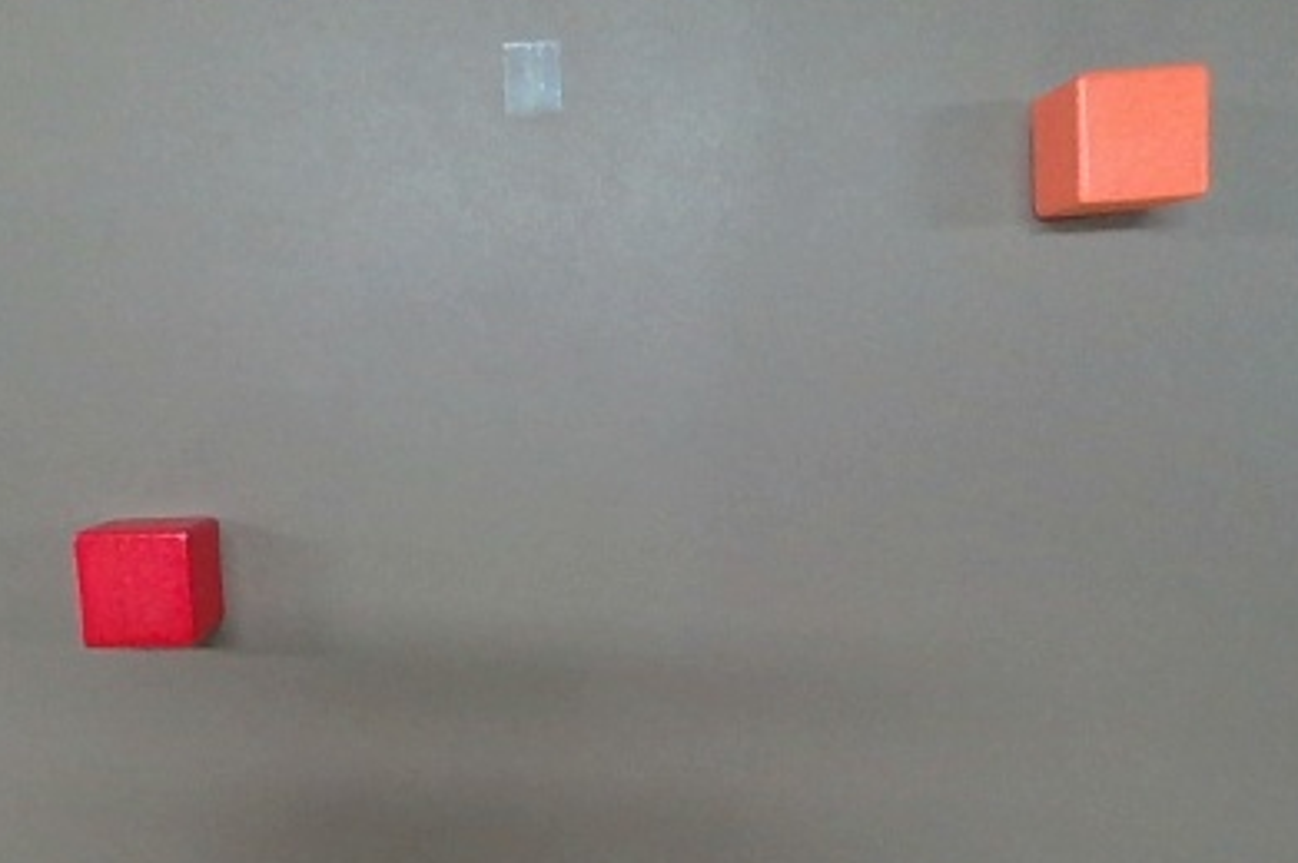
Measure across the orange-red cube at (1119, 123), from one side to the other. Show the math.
Real size ≈ 5.5 cm
Edges: (1115, 72), (1127, 215)
Apparent size = √((1127 - 1115)² + (215 - 72)²) = 144 px
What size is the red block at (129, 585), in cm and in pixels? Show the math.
Real size ≈ 6.3 cm
Edges: (78, 588), (224, 581)
Apparent size = √((224 - 78)² + (588 - 581)²) = 146 px
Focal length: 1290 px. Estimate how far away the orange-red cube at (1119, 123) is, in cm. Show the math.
Depth = focal length · real size / apparent size = 1290 · 5.5 / 144 = 49.3 cm
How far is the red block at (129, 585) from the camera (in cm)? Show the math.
Depth = focal length · real size / apparent size = 1290 · 6.3 / 146 = 55.7 cm
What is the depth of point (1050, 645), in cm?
56.7
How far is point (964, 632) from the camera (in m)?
0.568
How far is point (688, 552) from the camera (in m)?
0.570
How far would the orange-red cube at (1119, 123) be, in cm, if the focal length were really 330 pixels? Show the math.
Depth = focal length · real size / apparent size = 330 · 5.5 / 144 = 12.6 cm
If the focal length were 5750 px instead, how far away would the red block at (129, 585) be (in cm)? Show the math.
Depth = focal length · real size / apparent size = 5750 · 6.3 / 146 = 248.1 cm
